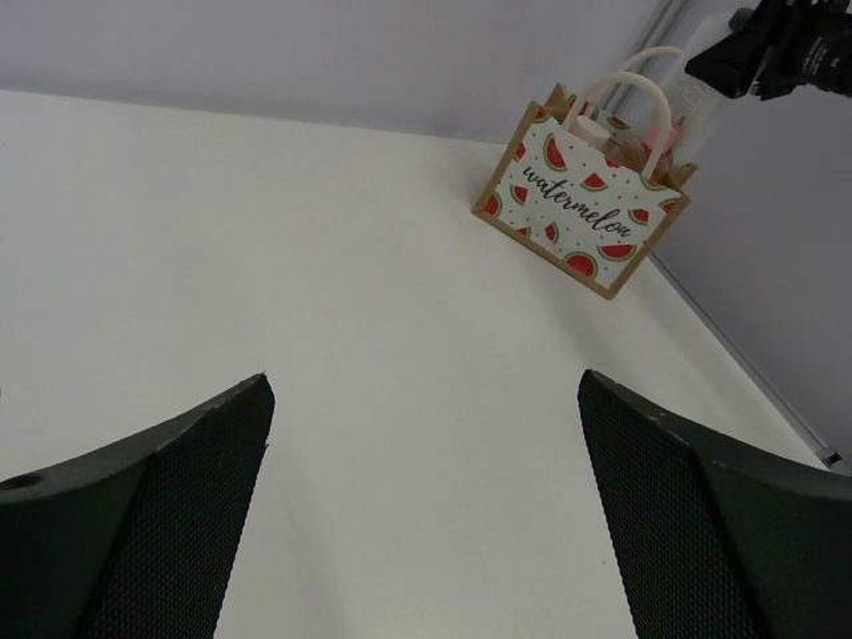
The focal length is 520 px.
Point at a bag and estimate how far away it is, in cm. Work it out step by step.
Position in the image: (593, 213)
Edges: (542, 256), (654, 84)
Size in pixels = √((654 - 542)² + (256 - 84)²) = 205 px
True size ≈ 23.3 cm
Depth = focal length × true size / size in pixels = 520 × 23.3 / 205 = 59.1 cm
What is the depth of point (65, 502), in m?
0.066
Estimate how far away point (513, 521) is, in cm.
41.3
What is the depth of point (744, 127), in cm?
74.7
